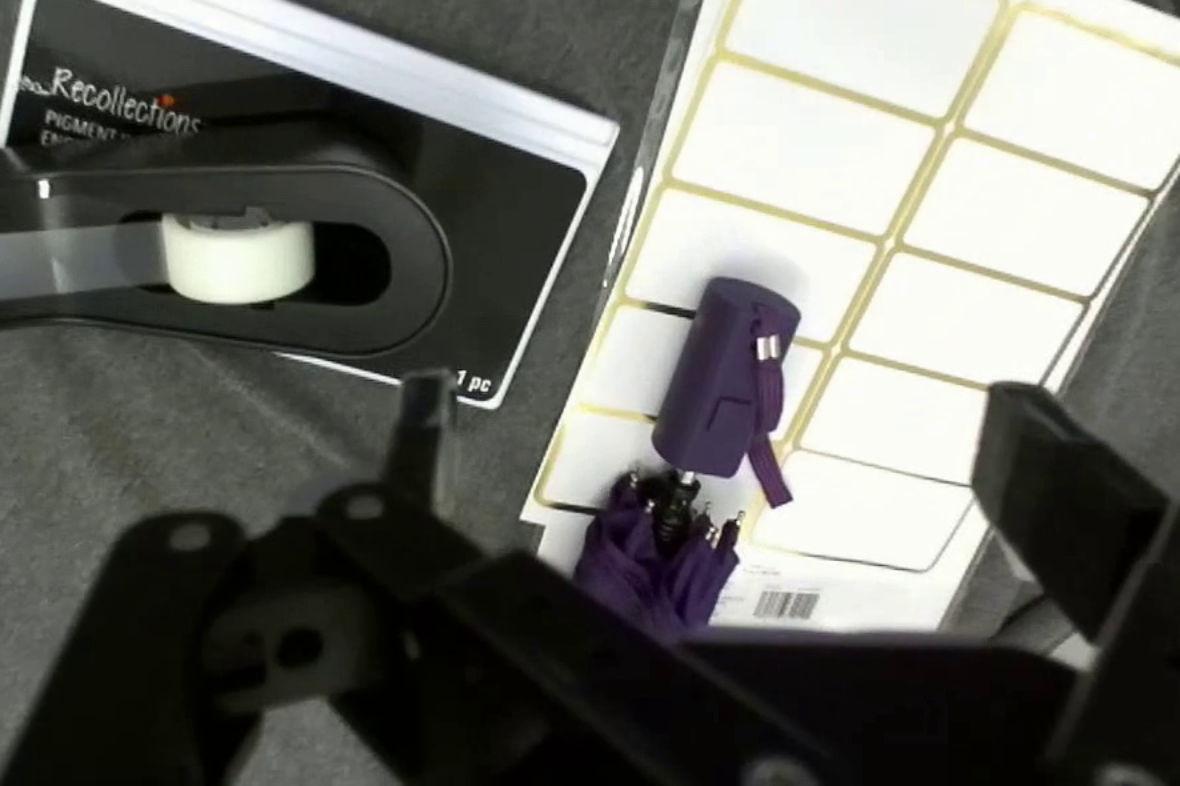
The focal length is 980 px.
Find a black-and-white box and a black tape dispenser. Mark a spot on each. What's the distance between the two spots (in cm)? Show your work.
Black-and-white box: at (516, 252), depth ≈ 37.3 cm
Black tape dispenser: at (355, 319), depth ≈ 30.4 cm
Offset across the image ≈ 5.4 cm
Depth offset = 37.3 - 30.4 = 6.9 cm
Straight-line distance = √(offset across the image² + depth offset²) = √(5.4² + 6.9²) = 8.8 cm
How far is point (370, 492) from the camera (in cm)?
11.7
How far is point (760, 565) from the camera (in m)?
0.467
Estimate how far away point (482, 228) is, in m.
0.366
